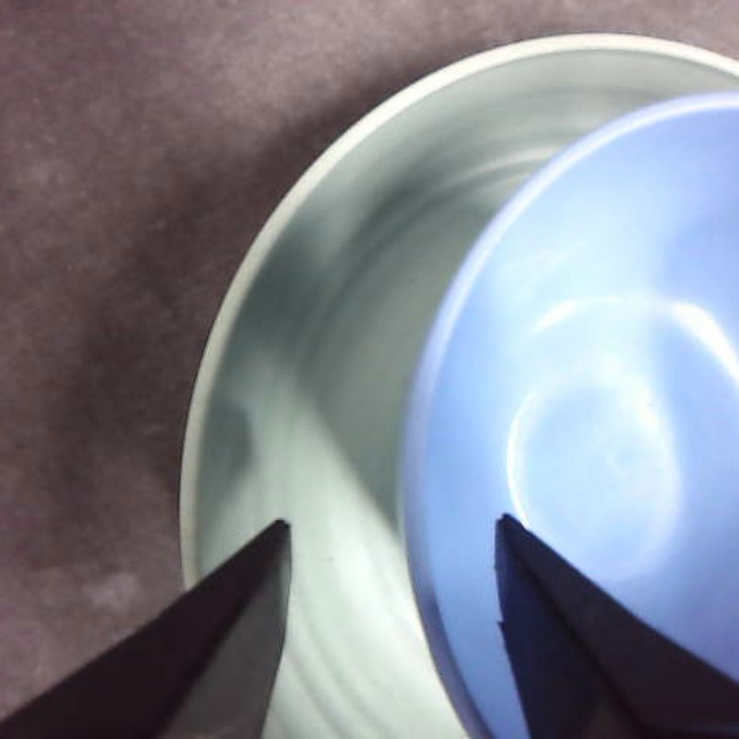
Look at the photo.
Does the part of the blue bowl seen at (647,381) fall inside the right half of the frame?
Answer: yes
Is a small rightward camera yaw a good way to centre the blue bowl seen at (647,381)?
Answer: yes
